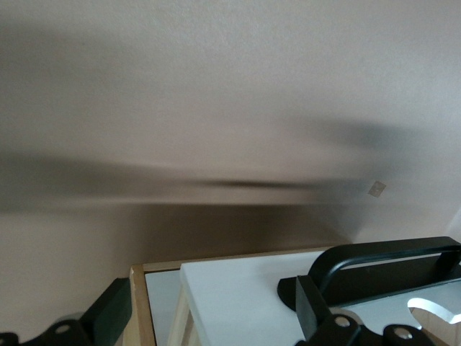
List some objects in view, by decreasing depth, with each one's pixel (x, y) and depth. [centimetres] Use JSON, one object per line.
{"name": "black handle", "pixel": [322, 272], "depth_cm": 17.2}
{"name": "white wooden furniture", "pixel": [233, 300], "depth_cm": 16.9}

